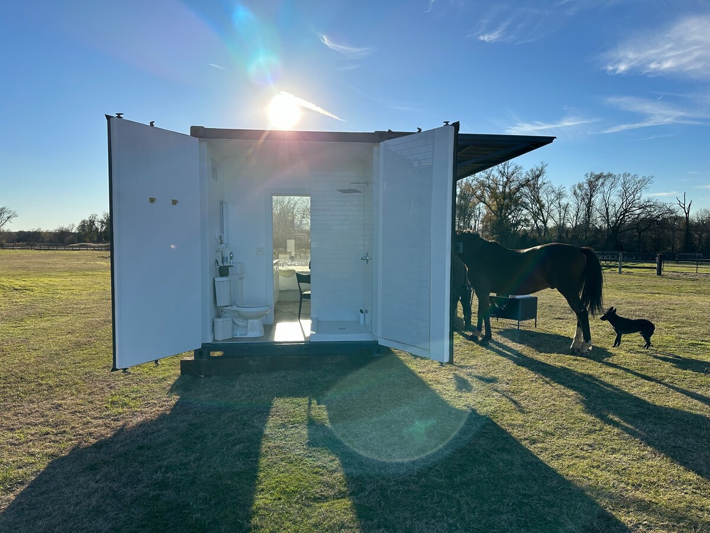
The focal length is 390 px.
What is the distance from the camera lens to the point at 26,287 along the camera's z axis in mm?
11836

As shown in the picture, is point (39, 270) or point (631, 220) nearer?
point (39, 270)

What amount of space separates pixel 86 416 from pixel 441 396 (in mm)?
3339

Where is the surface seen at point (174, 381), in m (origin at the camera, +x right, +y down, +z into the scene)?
(-2.03, 1.29, 4.41)

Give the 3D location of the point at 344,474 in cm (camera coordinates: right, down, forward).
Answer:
(-7, 138, 262)

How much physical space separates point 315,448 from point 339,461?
0.86ft

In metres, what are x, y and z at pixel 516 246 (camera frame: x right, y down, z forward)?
(10.54, -1.33, 25.72)

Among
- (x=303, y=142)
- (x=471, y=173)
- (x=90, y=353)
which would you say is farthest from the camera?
(x=471, y=173)

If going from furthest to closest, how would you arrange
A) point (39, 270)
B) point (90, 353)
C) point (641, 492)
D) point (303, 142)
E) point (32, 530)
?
point (39, 270) → point (90, 353) → point (303, 142) → point (641, 492) → point (32, 530)

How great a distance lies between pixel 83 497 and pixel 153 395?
1708 millimetres

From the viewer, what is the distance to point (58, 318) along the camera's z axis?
308 inches

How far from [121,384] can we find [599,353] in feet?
20.0

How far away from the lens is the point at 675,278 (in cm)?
1584

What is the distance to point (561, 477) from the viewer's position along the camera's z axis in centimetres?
262

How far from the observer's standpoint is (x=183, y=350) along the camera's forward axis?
13.6 ft

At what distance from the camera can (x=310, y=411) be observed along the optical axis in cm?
359

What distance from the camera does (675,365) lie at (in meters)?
4.98

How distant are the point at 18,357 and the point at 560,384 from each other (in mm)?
6758

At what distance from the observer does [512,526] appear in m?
2.16

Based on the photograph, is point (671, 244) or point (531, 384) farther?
point (671, 244)

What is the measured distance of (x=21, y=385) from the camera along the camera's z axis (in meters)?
4.23

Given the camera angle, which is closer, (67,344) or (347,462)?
(347,462)

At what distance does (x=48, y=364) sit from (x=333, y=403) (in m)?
3.83
